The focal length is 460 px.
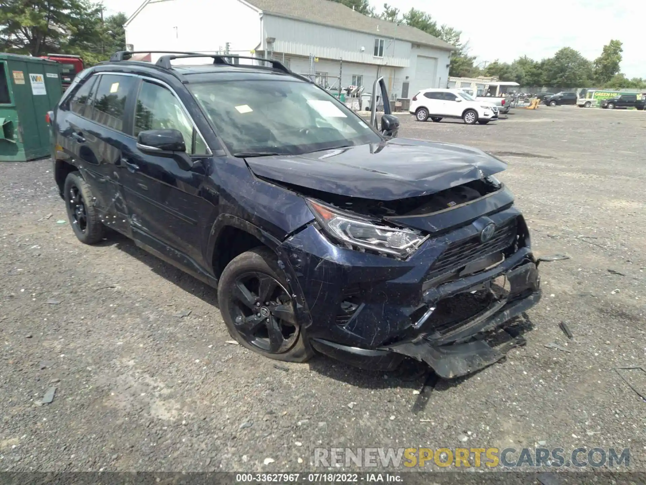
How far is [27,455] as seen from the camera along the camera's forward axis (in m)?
2.33

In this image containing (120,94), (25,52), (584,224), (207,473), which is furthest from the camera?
(25,52)

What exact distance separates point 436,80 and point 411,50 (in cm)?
585

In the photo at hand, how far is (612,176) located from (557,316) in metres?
7.43

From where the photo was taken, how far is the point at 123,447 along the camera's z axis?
239 cm

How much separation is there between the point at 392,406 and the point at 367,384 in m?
0.23

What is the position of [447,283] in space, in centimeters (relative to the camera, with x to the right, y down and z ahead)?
(71, 23, 265)

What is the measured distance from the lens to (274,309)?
2865 mm

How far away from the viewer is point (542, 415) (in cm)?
262

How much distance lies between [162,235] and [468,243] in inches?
91.9

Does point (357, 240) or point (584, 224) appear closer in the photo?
point (357, 240)

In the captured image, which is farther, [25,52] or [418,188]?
[25,52]

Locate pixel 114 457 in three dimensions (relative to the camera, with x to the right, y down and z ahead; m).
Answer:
(-1.05, 1.08, 2.33)

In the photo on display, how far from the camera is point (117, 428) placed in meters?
2.51

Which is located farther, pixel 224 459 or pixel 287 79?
pixel 287 79

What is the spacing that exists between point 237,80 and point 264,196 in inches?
59.6

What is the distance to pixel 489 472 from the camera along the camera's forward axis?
227cm

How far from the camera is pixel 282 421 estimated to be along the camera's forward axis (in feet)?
8.44

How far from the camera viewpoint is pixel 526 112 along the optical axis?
3875cm

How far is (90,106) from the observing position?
4617mm

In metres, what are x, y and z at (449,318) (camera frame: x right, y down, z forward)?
(0.75, 0.45, 2.77)

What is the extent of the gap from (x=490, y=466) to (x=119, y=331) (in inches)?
105

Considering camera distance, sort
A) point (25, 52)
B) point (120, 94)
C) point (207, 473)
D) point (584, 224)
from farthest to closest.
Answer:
1. point (25, 52)
2. point (584, 224)
3. point (120, 94)
4. point (207, 473)
